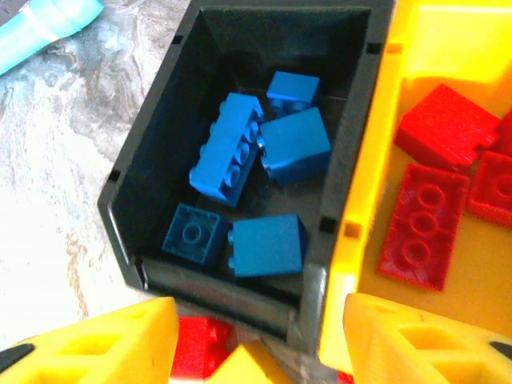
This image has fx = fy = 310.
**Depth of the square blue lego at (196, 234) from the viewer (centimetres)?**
~20.8 centimetres.

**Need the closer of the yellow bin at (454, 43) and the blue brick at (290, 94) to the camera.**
The yellow bin.

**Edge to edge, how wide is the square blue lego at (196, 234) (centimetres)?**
~3.7 centimetres.

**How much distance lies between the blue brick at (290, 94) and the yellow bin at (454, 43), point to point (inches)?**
~3.6 inches.

